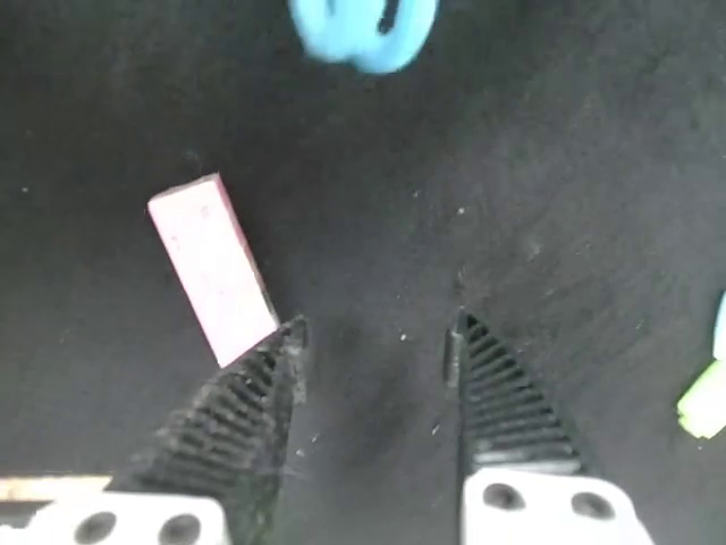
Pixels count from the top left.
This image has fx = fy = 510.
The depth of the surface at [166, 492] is 7.9 cm.
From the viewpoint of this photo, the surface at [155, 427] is 14.8 cm away.
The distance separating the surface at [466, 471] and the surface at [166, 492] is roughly 4.8 cm.
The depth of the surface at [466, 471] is 8.5 cm.
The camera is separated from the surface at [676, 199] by 15.5 cm.
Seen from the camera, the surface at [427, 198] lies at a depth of 14.4 cm.
